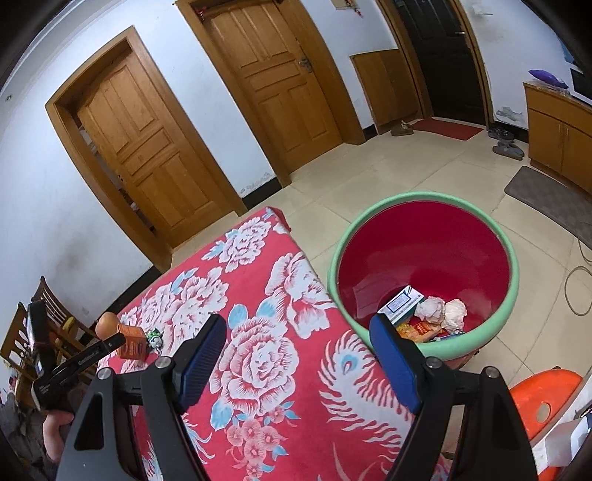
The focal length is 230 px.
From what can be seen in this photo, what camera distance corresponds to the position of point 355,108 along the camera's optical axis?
1.774 metres

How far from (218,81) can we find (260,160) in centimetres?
77.1

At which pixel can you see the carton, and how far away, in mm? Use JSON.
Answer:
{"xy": [132, 344], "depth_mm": 269}

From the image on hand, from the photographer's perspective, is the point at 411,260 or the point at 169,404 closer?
the point at 169,404

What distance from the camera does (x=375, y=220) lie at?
32.5 centimetres

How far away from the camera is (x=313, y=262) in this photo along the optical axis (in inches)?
44.06

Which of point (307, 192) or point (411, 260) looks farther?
point (307, 192)

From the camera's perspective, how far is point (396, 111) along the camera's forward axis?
1881 mm

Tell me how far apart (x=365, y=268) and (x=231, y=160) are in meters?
1.625

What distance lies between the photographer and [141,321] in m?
0.377

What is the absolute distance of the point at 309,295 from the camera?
252 millimetres

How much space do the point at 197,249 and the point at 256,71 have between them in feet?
5.453

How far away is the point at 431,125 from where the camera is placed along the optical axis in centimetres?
174.4

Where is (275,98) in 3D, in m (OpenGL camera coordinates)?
(-0.194, 1.423, -1.672)

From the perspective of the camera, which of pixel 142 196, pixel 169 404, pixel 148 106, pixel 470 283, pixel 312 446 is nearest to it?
pixel 169 404

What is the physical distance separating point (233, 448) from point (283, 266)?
0.231 m

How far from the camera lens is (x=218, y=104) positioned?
135.1 cm

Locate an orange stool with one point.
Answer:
(544, 403)

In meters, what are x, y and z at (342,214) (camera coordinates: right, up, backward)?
(0.265, 0.251, -1.297)
